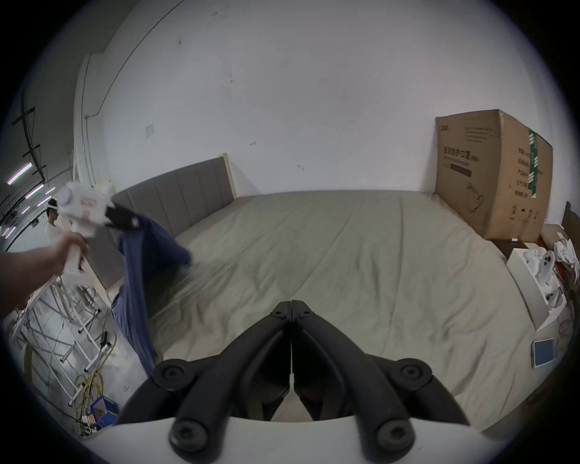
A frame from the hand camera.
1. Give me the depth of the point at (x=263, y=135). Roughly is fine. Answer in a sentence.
Seen from the camera, the point at (x=263, y=135) lies at a depth of 1083 millimetres.
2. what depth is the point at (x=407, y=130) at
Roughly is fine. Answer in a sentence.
The point at (x=407, y=130) has a depth from the camera of 760 millimetres.
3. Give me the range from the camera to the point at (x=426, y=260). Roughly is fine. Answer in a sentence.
The point at (x=426, y=260) lies at roughly 382 millimetres from the camera.
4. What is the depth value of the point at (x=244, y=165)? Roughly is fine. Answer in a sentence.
Along the camera's viewing axis, the point at (x=244, y=165) is 1241 millimetres out.
